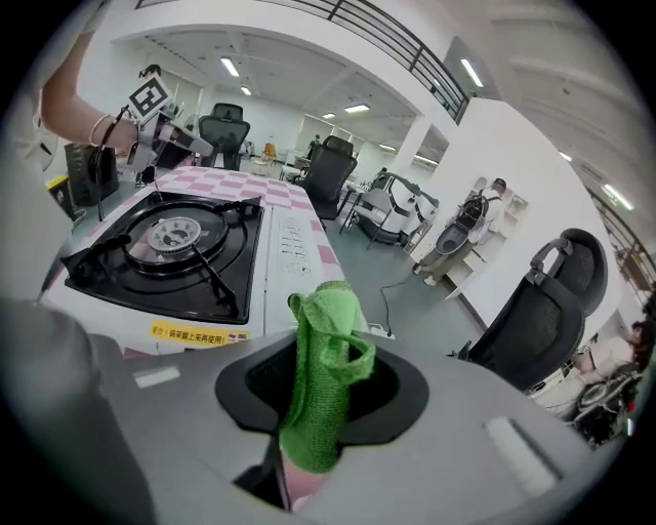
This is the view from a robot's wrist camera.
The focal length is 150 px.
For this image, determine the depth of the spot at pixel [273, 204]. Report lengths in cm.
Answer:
46.8cm
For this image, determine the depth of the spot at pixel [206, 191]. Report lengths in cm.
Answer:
38.4cm
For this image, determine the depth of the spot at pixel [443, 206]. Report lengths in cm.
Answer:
238.4cm
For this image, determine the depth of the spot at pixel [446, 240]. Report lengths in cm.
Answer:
172.4cm
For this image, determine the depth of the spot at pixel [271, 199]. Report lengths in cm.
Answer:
49.5cm
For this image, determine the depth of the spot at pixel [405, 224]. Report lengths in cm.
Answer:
253.5cm
